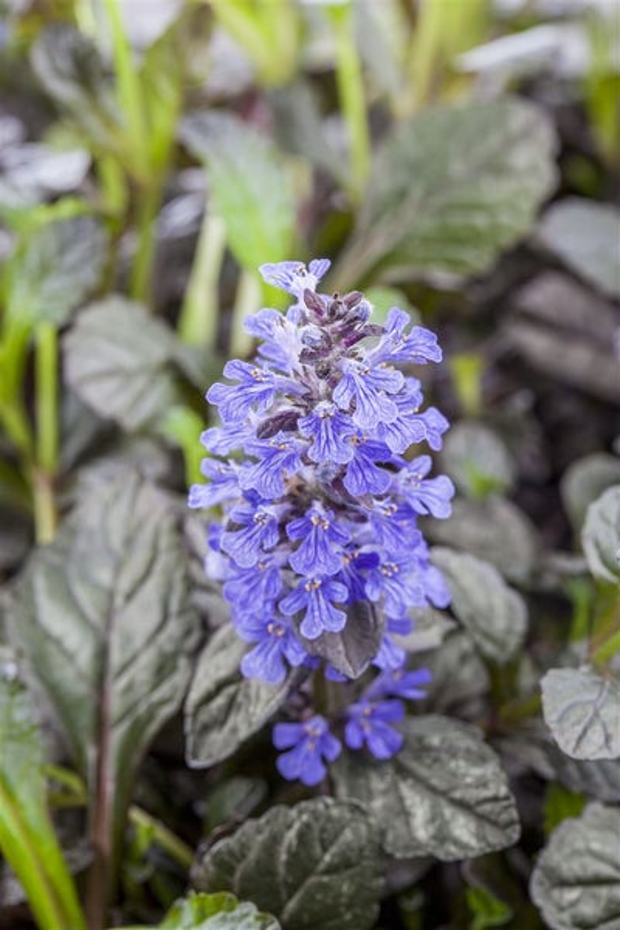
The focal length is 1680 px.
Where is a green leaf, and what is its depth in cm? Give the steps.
Location: (109, 631)
Edges: (115, 473), (115, 851)
Apparent size = 851 − 473 = 378 px
Physical size ≈ 7.2 cm
Depth = focal length × physical size / apparent size = 1680 × 7.2 / 378 = 32.0 cm
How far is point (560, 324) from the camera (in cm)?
43.6
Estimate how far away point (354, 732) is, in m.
0.29
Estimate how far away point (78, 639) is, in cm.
32.1
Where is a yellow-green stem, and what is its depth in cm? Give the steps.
Location: (352, 99)
Edges: (343, 8), (358, 200)
Apparent size = √((358 − 343)² + (200 − 8)²) = 193 px
Physical size ≈ 4.9 cm
Depth = focal length × physical size / apparent size = 1680 × 4.9 / 193 = 42.7 cm
